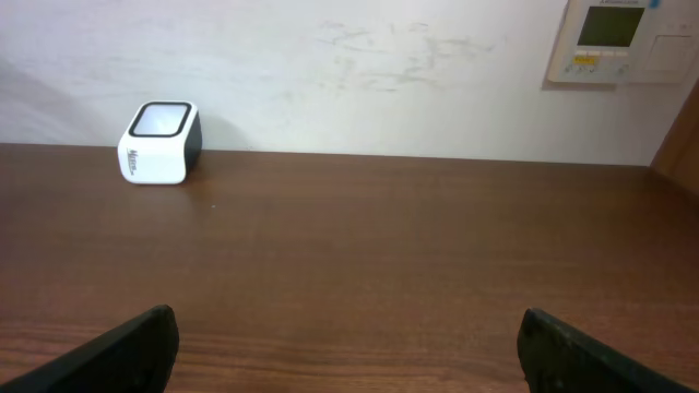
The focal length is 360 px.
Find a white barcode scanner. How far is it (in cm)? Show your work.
Location: (158, 147)
Opposite edges: (119, 143), (201, 143)
Span in pixels = 201 - 119 = 82 px
True span ~ 11.6 cm
Distance from the camera = focal length * true span / span in pixels = 360 * 11.6 / 82 = 50.9 cm
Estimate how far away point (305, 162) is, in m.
0.599
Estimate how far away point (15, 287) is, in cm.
32.8
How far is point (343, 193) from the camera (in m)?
0.507
